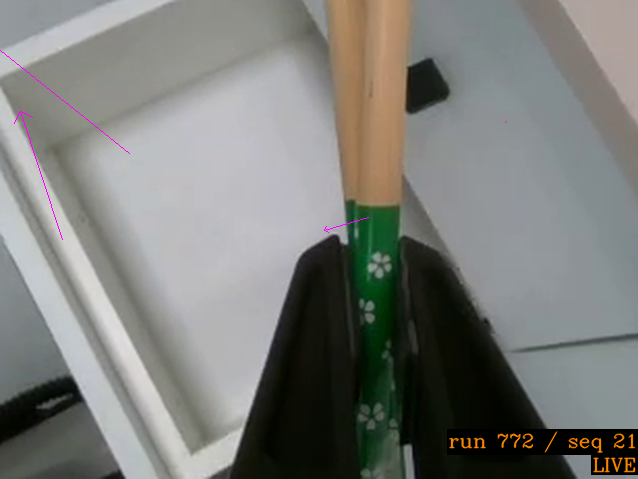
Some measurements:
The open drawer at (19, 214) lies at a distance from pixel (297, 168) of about 0.255 m.
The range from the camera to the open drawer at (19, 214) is 0.413 m.
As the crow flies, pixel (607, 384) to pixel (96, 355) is 0.289 m.
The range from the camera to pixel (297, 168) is 0.604 m.
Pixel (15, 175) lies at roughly 0.454 m from the camera.
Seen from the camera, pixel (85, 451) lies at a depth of 0.680 m.
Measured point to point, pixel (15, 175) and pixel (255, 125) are 0.220 m apart.
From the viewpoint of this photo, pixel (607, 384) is 0.317 m away.
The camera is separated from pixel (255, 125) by 0.608 m.
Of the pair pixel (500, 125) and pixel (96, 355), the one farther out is pixel (96, 355).
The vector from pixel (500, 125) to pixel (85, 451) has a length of 0.566 m.
